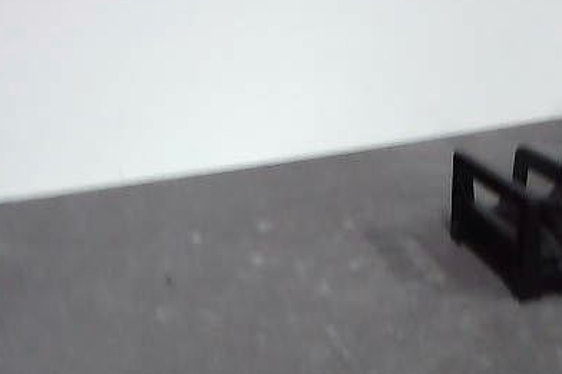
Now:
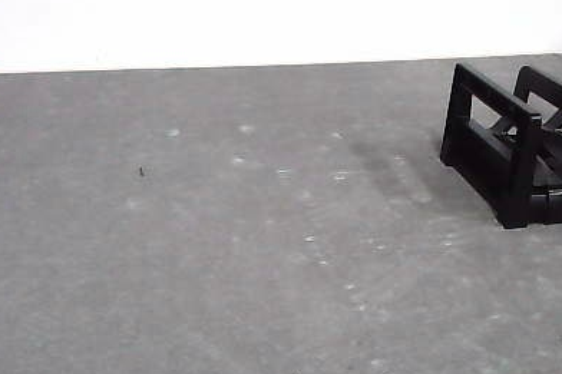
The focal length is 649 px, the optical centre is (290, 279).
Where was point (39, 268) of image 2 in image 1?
out of view
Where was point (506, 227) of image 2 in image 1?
[521, 301]
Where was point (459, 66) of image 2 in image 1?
[456, 154]
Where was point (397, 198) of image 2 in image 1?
[413, 281]
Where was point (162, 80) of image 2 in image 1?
[183, 188]
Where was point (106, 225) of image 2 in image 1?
[139, 337]
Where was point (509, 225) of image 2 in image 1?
[524, 299]
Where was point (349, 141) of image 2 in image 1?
[362, 228]
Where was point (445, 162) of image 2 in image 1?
[456, 240]
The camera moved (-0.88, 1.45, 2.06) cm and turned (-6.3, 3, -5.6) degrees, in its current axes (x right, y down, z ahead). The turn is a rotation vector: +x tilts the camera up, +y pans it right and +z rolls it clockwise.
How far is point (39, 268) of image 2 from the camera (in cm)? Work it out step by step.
Same point in image 1: out of view, so can't triangulate
Depth ~ 38.5 cm
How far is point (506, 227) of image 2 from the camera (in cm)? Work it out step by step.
Same point in image 1: (521, 301)
Lens distortion: small
Corrected for the turn = (521, 301) rotated by (6.3, -3, 5.6) degrees = (484, 250)
Disparity in y = 250 - 227 = 23 px
Pixels from centre = 250 - 279 = -29 px
Depth = (focal length * move down - pixels from centre * move ahead) / disparity = (649 * 1.45 - (-29) * 2.06) / 23 = (941.05 - (-59.74)) / 23 = 1000.79 / 23 = 43.5 cm
